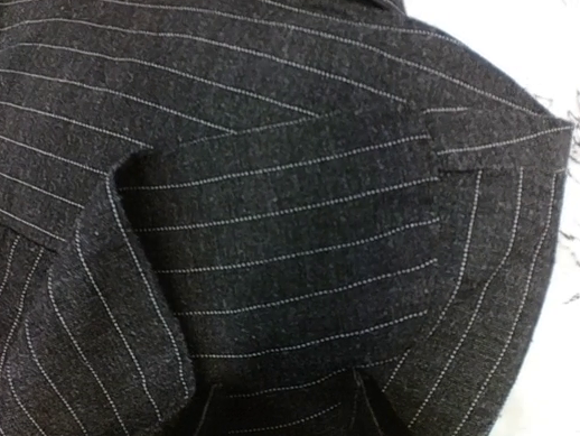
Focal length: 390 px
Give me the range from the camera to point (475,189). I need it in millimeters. Roughly 100 millimeters.
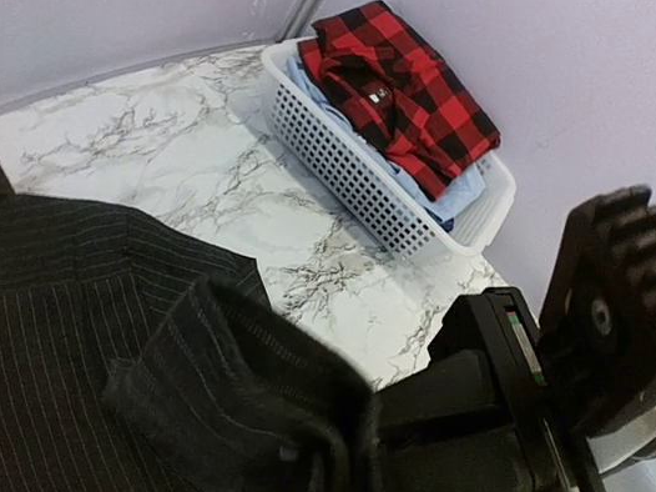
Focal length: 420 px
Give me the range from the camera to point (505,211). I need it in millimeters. Roughly 532 millimeters.
